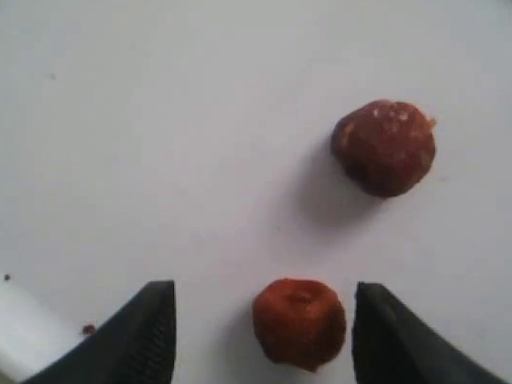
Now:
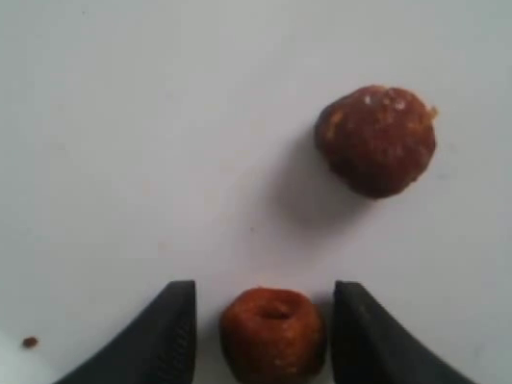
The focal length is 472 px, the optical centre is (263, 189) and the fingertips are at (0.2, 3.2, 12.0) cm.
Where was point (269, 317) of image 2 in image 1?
[295, 302]
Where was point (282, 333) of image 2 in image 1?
[306, 315]
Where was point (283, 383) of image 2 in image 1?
[308, 359]
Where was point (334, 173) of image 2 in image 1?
[348, 176]
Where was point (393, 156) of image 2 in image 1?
[399, 160]
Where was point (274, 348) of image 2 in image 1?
[300, 328]
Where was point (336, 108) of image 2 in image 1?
[349, 120]
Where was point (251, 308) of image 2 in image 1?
[279, 295]
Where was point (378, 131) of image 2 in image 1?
[385, 139]
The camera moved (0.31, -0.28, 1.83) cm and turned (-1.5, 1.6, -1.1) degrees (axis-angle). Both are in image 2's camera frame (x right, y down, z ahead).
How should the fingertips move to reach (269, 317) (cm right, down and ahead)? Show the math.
Match in image 1: (295, 302)
Lens distortion: small
With the camera's turn undone = (295, 302) rotated by (1.5, -1.6, 1.1) degrees = (280, 289)
Disparity in y = 289 - 317 = -28 px
Pixels from centre = 289 - 189 = 100 px
Depth = (focal length × move down - pixels from centre × move ahead) / disparity = (472 × (-0.28) - 100 × 1.83) / (-28) = (-132.16 - 183) / (-28) = -315.16 / (-28) = 11.3 cm
Right of the camera = (x - centre x) × depth / focal length = (269 - 263) × 11.3 / 472 = 0.1 cm
Down from the camera = (y - centre y) × depth / focal length = (317 - 189) × 11.3 / 472 = 3.1 cm
From the fingertips = (right, down, depth) - fingertips = (0.1, 3.1, 11.3) - (0.2, 3.2, 12.0) = (-0.1, -0.1, -0.7) cm
Between the fingers? yes
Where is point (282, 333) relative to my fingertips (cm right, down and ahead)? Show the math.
Match in image 1: (306, 315)
Lens distortion: small
With the camera's turn undone = (306, 315) rotated by (1.5, -1.6, 1.1) degrees = (290, 302)
Disparity in y = 302 - 333 = -31 px
Pixels from centre = 302 - 189 = 113 px
Depth = (focal length × move down - pixels from centre × move ahead) / disparity = (472 × (-0.28) - 113 × 1.83) / (-31) = (-132.16 - 206.79) / (-31) = -338.95 / (-31) = 10.9 cm
Right of the camera = (x - centre x) × depth / focal length = (282 - 263) × 10.9 / 472 = 0.4 cm
Down from the camera = (y - centre y) × depth / focal length = (333 - 189) × 10.9 / 472 = 3.3 cm
From the fingertips = (right, down, depth) - fingertips = (0.4, 3.3, 10.9) - (0.2, 3.2, 12.0) = (0.2, 0.1, -1.1) cm
Between the fingers? yes
